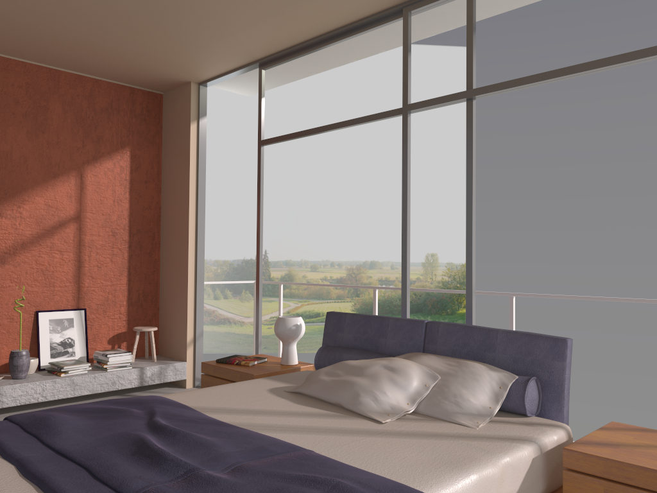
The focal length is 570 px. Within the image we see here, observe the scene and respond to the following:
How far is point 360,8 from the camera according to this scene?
4.16 meters

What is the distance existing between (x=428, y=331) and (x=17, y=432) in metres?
2.14

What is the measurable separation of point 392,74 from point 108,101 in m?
19.1

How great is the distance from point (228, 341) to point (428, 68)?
13818 millimetres

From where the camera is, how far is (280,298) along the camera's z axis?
6137 mm

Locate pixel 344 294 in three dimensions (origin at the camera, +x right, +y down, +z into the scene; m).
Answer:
(0.66, 1.93, 23.02)

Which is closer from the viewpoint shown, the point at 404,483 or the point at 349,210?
the point at 404,483

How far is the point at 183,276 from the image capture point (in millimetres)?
5900

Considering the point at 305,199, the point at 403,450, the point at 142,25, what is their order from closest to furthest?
1. the point at 403,450
2. the point at 142,25
3. the point at 305,199

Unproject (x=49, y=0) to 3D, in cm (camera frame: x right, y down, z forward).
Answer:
(-200, -176, 409)

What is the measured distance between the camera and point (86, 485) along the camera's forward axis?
1.81 metres

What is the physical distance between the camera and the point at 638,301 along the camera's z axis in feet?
11.9

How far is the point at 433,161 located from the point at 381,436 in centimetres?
2195

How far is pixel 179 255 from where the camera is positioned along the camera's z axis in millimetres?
5956

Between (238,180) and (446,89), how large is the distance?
9384 mm

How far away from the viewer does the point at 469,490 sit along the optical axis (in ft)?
6.44

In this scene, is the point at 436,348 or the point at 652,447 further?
the point at 436,348

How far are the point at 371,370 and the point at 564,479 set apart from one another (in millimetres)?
1027

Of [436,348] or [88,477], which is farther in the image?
[436,348]

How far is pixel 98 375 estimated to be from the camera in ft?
17.0

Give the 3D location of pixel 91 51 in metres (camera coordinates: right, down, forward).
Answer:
(-2.11, -1.74, 5.08)

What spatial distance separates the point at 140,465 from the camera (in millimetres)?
1932

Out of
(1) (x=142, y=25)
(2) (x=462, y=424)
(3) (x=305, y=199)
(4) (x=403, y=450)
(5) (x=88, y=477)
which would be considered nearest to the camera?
(5) (x=88, y=477)
